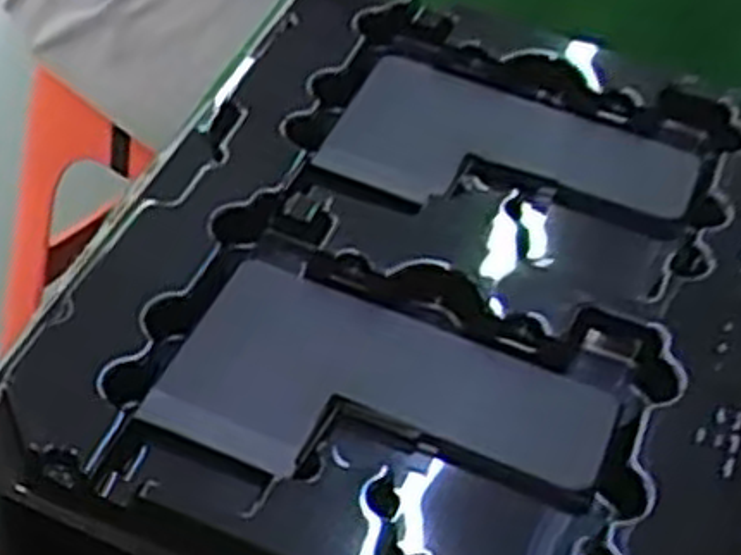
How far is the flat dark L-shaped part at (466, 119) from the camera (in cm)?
32.0
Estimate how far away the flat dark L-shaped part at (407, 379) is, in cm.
26.1
